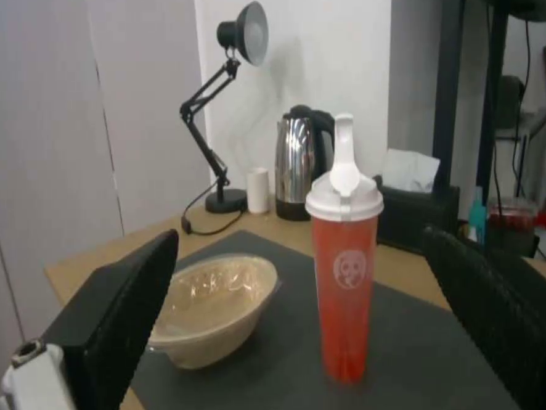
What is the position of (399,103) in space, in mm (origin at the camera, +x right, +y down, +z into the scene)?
(331, -199, 778)

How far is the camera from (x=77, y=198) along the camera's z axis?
3.909 ft

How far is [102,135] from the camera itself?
3.942 feet

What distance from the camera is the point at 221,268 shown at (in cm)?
50.6

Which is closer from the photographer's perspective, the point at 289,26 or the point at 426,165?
the point at 426,165

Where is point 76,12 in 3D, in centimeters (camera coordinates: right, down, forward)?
(-72.8, -53.7, 109.6)

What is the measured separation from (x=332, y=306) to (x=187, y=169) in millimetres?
1157

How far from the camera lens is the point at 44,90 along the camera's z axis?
1.086 m

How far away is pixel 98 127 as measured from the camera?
1190 mm

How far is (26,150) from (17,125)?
0.230 ft

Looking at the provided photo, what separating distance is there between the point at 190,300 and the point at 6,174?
1.042 metres

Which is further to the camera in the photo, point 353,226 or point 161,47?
point 161,47

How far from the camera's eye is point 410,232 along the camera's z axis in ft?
2.137

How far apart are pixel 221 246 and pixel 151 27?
870 millimetres

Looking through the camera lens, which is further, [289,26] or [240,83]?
[240,83]

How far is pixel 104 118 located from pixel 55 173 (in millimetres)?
238

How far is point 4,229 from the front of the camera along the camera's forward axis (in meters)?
1.092

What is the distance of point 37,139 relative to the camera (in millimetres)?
1098

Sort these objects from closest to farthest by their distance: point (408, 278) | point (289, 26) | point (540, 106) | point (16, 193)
point (408, 278)
point (289, 26)
point (16, 193)
point (540, 106)

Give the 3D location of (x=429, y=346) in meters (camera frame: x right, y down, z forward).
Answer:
(0.224, 0.151, 0.421)

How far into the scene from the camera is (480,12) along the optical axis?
1016 millimetres

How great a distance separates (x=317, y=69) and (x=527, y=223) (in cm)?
90.4

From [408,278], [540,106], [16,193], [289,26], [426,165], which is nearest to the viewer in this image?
[408,278]
